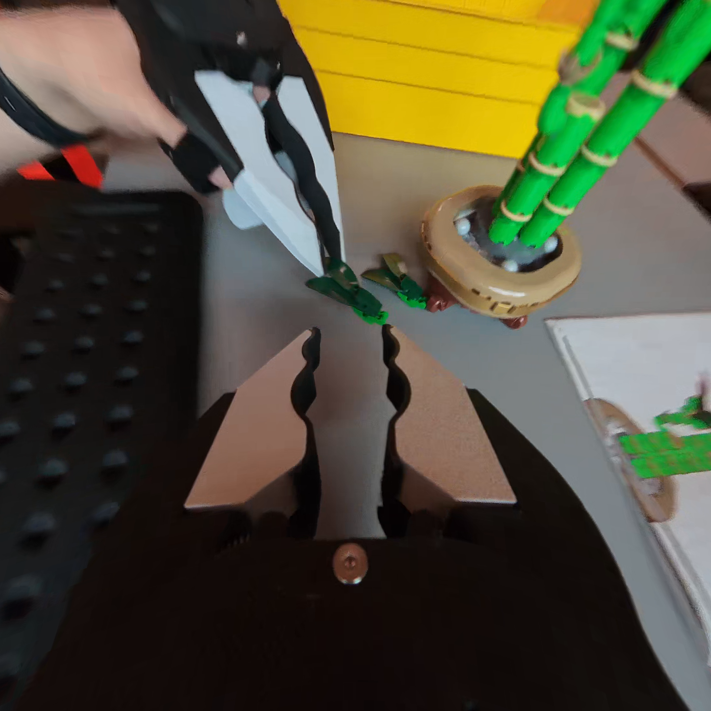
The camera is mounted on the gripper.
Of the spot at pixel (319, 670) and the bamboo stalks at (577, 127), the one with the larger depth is the bamboo stalks at (577, 127).
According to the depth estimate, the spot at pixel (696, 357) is 23cm from the camera.
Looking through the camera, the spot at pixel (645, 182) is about 33cm away.
